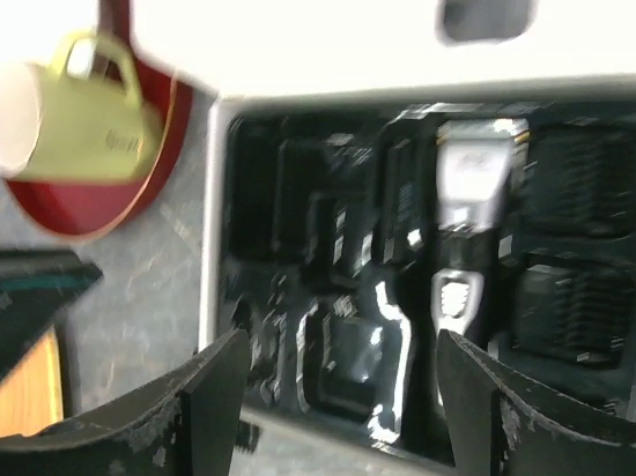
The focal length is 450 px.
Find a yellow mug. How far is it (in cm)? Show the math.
Location: (56, 126)
Edge pixels: (71, 34), (71, 180)
Size in the image = 180 - 34 = 146 px
Actual size ≈ 10.2 cm
Depth = focal length × actual size / size in the image = 450 × 10.2 / 146 = 31.4 cm
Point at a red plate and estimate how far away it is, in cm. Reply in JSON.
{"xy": [81, 210], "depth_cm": 46.3}
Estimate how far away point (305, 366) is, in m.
0.288
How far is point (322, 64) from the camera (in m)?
0.251
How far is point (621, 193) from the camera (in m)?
0.197
